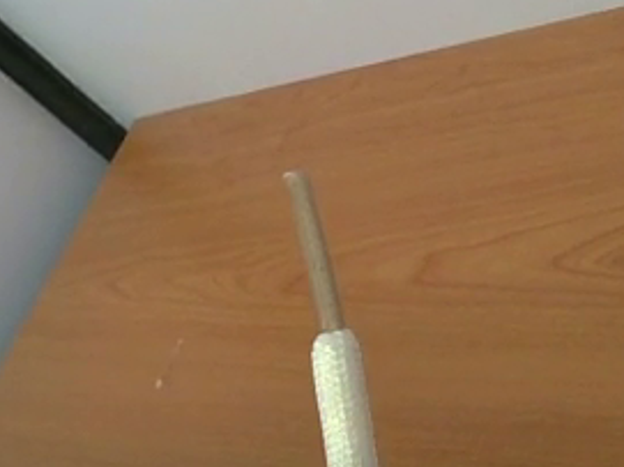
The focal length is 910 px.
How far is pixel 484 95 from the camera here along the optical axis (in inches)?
24.00

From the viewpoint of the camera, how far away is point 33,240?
2.878 feet

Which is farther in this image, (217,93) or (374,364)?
(217,93)

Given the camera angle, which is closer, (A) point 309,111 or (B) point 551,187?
(B) point 551,187

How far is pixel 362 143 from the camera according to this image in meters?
0.661

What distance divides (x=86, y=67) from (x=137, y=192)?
140mm

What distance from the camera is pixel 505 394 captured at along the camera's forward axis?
0.462 m

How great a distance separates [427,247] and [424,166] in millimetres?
71

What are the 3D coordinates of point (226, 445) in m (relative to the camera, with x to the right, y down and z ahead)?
(-0.052, 0.131, 0.563)

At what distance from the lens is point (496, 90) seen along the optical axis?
604 mm

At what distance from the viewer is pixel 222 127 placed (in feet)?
2.612

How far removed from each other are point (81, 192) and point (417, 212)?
0.453m

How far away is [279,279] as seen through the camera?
627 mm

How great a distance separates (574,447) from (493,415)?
1.92 inches

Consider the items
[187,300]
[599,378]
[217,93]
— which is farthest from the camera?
[217,93]

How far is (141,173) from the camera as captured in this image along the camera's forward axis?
835 millimetres

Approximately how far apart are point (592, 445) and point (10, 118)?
2.133ft

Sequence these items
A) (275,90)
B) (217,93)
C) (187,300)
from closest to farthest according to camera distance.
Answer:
(187,300) → (275,90) → (217,93)

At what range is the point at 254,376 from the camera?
1.919ft

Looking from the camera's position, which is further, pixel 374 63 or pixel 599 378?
pixel 374 63

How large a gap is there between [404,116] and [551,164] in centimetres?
14.4

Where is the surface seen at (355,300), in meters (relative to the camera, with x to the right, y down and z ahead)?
(0.028, 0.042, 0.570)

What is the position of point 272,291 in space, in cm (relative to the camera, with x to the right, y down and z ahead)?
(-2.6, 4.0, 62.4)
